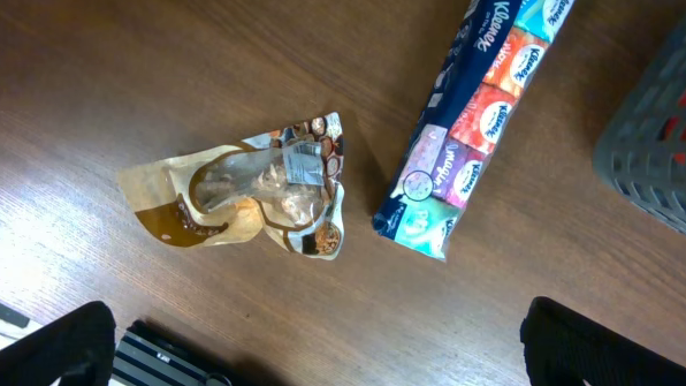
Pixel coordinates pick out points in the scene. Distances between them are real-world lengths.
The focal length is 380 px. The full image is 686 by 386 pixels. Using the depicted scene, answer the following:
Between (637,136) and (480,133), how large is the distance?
131 millimetres

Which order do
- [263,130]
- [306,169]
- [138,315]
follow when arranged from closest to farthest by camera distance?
[306,169], [263,130], [138,315]

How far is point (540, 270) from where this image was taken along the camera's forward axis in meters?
0.408

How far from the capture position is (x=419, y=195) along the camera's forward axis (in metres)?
0.331

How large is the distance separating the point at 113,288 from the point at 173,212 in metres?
0.136

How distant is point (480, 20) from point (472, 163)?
0.123 metres

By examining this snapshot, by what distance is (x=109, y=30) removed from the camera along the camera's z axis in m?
0.371

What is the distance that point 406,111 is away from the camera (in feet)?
1.256

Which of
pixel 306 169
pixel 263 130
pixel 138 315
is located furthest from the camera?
pixel 138 315

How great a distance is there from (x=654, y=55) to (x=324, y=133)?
33.9 cm

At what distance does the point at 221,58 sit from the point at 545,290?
0.423 meters

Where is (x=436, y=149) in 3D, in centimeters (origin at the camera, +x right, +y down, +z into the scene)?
(8.2, -3.8, 32.7)

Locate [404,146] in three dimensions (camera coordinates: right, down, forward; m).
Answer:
(0.064, -0.048, 0.388)

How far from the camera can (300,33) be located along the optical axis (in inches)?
14.62

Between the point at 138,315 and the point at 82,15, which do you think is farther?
the point at 138,315

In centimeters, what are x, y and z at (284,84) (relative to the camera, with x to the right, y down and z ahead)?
(-5.9, -11.0, 37.9)

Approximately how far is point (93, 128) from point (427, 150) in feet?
1.124

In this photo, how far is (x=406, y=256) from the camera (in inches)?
15.99

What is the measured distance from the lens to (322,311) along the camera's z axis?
41.6cm

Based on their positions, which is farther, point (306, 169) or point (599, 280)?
point (599, 280)

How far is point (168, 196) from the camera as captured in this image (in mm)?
368

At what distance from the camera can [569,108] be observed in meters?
0.382
